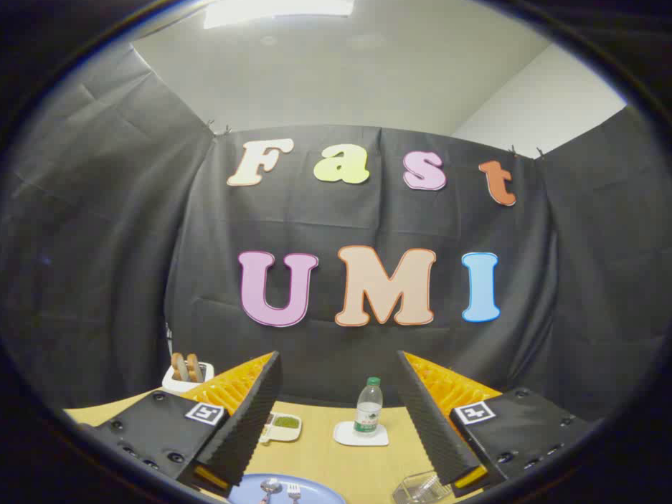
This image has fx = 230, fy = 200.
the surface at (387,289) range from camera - 0.78 meters
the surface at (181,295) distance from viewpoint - 0.80 meters
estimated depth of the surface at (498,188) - 0.86 meters
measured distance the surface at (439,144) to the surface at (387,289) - 0.87 meters
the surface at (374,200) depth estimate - 0.90 meters
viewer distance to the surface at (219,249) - 0.87 meters
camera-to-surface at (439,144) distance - 0.98 meters
